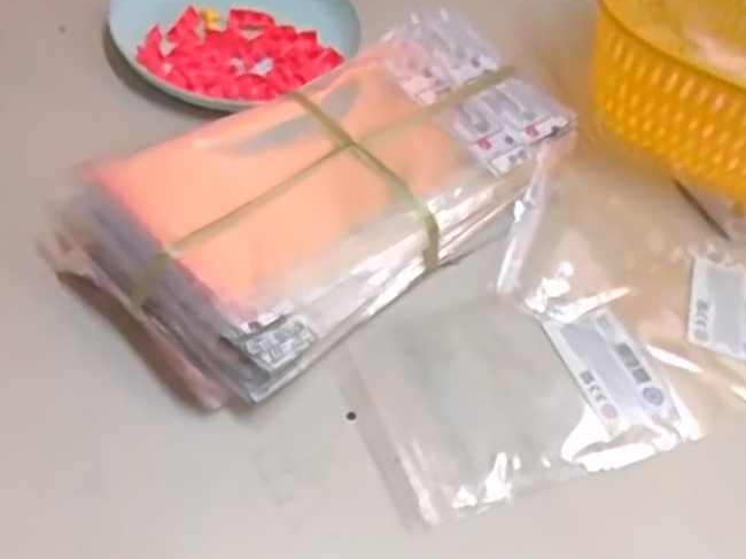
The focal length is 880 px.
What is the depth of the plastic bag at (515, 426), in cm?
40.4
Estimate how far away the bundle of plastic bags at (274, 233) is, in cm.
44.6
